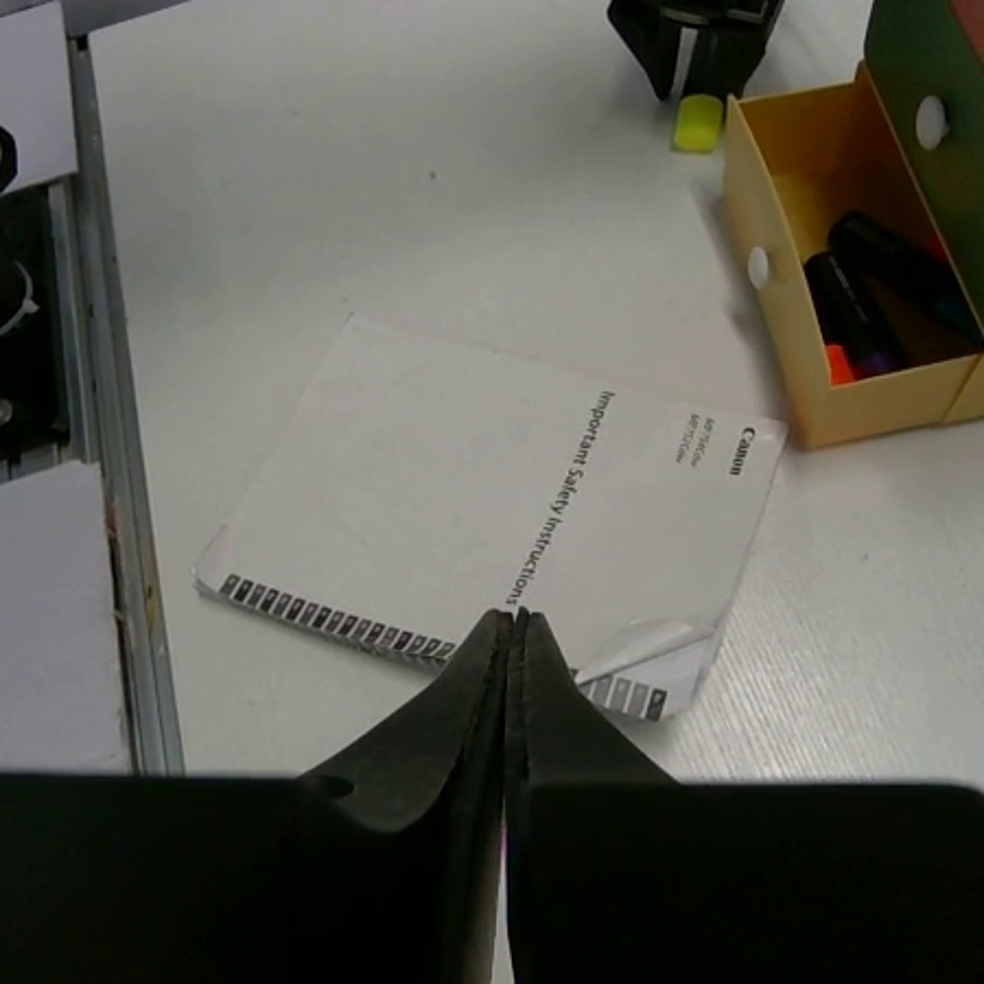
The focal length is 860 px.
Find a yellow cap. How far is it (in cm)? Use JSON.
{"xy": [698, 114], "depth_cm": 51.7}
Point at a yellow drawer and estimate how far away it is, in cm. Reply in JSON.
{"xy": [816, 154], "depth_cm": 48.6}
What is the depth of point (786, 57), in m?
0.553
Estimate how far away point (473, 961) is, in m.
0.069
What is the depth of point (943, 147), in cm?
37.2
